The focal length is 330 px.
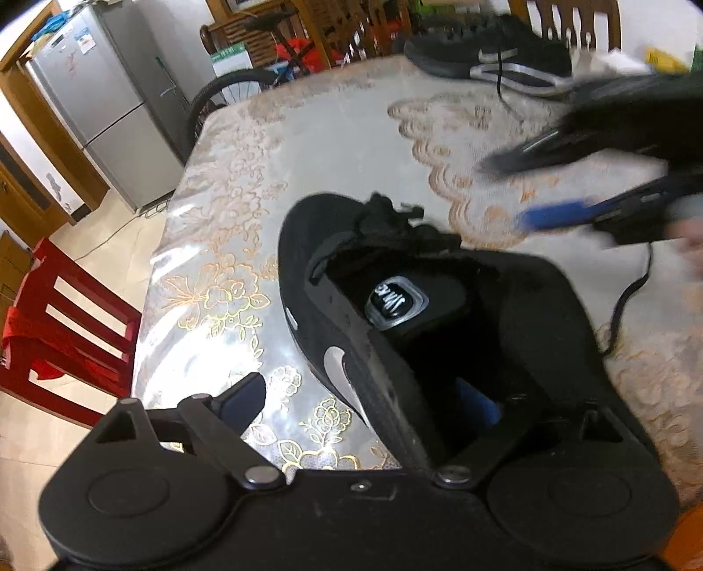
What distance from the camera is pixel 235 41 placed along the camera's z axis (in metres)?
1.45

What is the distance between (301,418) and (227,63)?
179.5 centimetres

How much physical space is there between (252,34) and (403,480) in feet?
7.42

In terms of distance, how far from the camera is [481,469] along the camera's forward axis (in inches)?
2.43

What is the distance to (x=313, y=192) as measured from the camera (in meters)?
0.33

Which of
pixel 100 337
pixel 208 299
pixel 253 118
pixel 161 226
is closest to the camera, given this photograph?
pixel 208 299

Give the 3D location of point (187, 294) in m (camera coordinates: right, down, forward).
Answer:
(-0.171, -0.006, 0.294)

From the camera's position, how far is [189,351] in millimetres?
260

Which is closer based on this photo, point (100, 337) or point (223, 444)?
point (223, 444)

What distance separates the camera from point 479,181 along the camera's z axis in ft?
0.95

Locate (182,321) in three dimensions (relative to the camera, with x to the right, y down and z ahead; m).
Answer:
(-0.168, 0.019, 0.279)

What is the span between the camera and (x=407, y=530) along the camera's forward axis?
4.7cm

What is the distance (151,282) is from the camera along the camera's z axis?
319 millimetres

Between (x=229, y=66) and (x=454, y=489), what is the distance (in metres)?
1.88

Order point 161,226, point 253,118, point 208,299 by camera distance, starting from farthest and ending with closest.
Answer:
1. point 161,226
2. point 253,118
3. point 208,299

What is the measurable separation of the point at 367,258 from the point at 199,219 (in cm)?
27.8

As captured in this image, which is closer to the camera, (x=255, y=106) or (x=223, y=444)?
(x=223, y=444)

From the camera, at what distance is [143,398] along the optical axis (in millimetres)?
244

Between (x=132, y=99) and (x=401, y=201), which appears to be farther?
(x=132, y=99)

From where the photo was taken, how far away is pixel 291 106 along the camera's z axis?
0.47 meters

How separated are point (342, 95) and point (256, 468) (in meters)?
0.54

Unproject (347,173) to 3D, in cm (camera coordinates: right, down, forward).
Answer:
(-1.4, -13.8, 33.6)

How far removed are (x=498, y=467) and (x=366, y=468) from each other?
0.467ft
